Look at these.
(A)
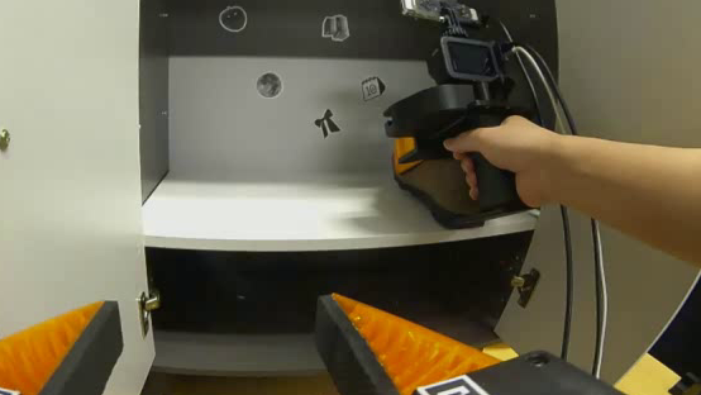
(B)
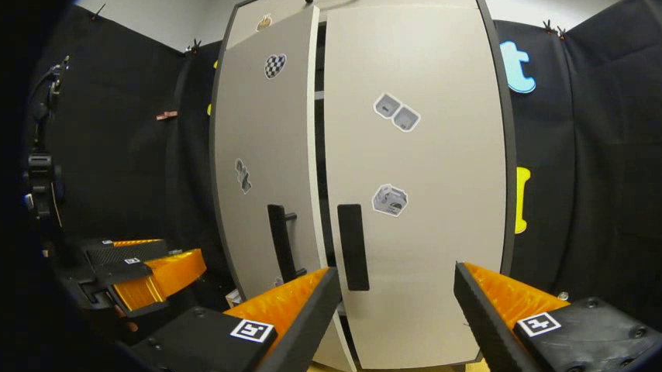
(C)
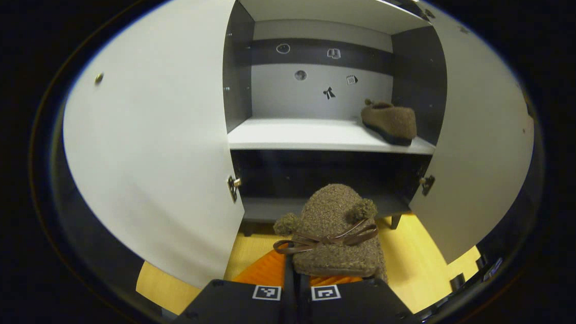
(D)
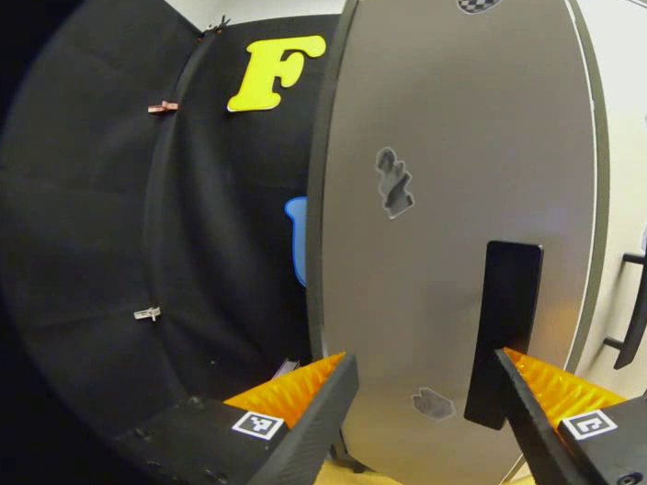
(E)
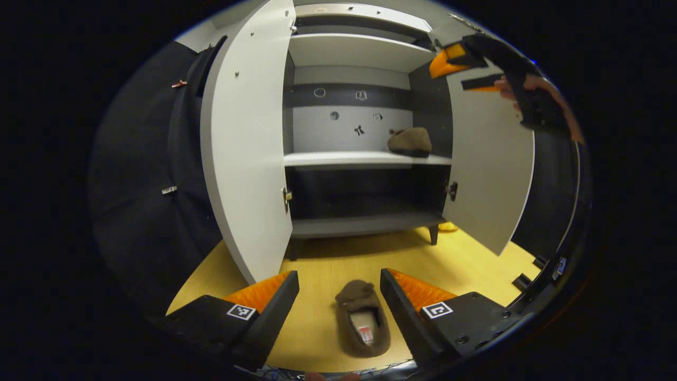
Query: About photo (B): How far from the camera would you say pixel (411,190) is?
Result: In camera coordinates, pixel (411,190) has a depth of 32.4 cm.
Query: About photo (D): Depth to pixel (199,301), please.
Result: The camera depth at pixel (199,301) is 90.7 cm.
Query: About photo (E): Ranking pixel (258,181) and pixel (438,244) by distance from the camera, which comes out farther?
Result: Ranking pixel (258,181) and pixel (438,244) by depth, the farther comes out as pixel (438,244).
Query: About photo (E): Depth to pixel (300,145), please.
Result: In camera coordinates, pixel (300,145) has a depth of 61.1 cm.
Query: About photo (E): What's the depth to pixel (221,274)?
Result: The camera is separated from pixel (221,274) by 38.0 cm.
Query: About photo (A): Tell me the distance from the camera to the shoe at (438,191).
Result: Looking through the camera, the shoe at (438,191) is about 44.7 cm away.
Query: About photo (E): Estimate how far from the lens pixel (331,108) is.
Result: Pixel (331,108) sits 57.7 cm from the camera.
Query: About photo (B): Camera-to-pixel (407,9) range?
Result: The distance from the camera to pixel (407,9) comes out to 29.1 cm.
